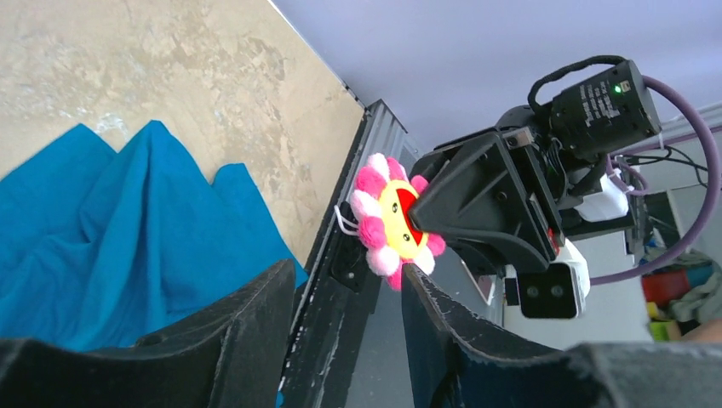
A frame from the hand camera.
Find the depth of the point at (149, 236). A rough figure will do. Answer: ~31 cm
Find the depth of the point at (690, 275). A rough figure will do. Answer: ~215 cm
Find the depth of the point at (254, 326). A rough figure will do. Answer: ~9 cm
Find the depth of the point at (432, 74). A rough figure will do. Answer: ~69 cm
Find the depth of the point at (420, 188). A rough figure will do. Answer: ~20 cm
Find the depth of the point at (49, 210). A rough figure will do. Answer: ~31 cm
